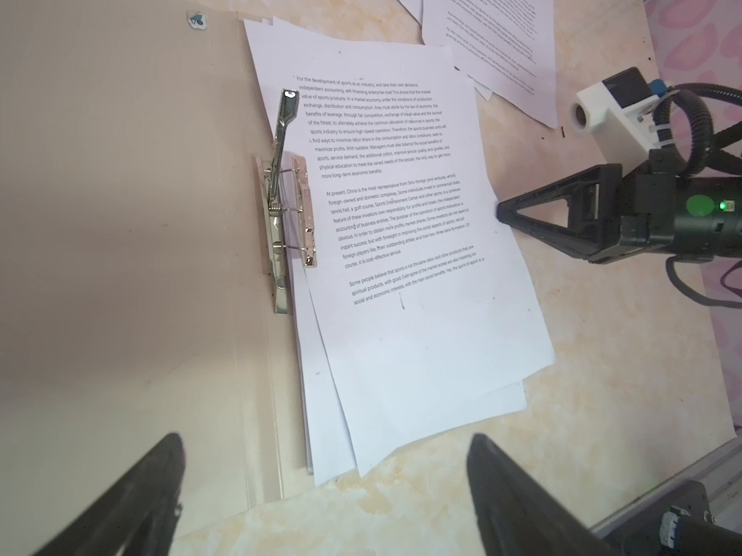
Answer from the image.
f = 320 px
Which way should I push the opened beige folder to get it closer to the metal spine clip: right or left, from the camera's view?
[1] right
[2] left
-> [1]
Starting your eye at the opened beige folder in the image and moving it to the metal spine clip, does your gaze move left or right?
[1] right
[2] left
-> [1]
